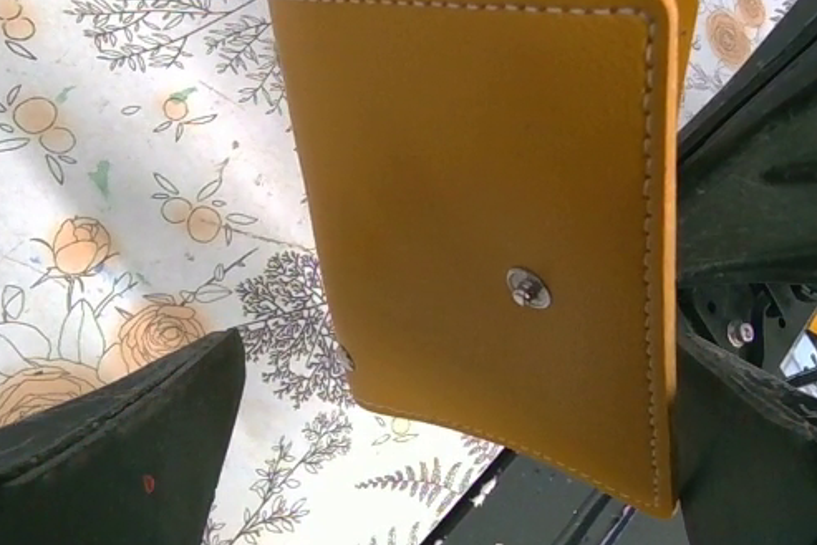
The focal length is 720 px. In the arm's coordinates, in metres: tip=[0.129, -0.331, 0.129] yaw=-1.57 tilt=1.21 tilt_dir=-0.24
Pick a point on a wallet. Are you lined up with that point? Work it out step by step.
Wallet: pixel (486, 80)
Going straight down, the gripper lands at: (452, 350)
Offset right in the image ≈ -0.027 m, after correcting for the viewing angle (in raw pixels, the point is right of the landing spot)
Offset up in the image ≈ 0.029 m
Image right, in the arm's axes = (cos(yaw), sin(yaw)) = (cos(-1.57), sin(-1.57)) = (0.001, -1.000)
Image up, in the arm's axes = (-sin(yaw), cos(yaw)) = (1.000, 0.001)
Move = offset right × image right + offset up × image up = -0.027 × (0.001, -1.000) + 0.029 × (1.000, 0.001) = (0.029, 0.027) m
Target = tip + move = (0.129, -0.331) + (0.029, 0.027) = (0.158, -0.304) m
Length of the move = √(0.029² + 0.027²) = 0.040 m
Lined up (within 0.02 m)? 0.040 ≥ 0.02, so no
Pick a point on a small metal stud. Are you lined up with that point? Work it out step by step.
Small metal stud: pixel (529, 294)
Going straight down, the gripper lands at: (452, 350)
Offset right in the image ≈ -0.007 m, after correcting for the viewing angle (in raw pixels, the point is right of the landing spot)
Offset up in the image ≈ 0.004 m
Image right, in the arm's axes = (cos(yaw), sin(yaw)) = (cos(-1.57), sin(-1.57)) = (0.001, -1.000)
Image up, in the arm's axes = (-sin(yaw), cos(yaw)) = (1.000, 0.001)
Move = offset right × image right + offset up × image up = -0.007 × (0.001, -1.000) + 0.004 × (1.000, 0.001) = (0.004, 0.007) m
Target = tip + move = (0.129, -0.331) + (0.004, 0.007) = (0.133, -0.324) m
Length of the move = √(0.004² + 0.007²) = 0.008 m
Lined up (within 0.02 m)? 0.008 < 0.02, so yes
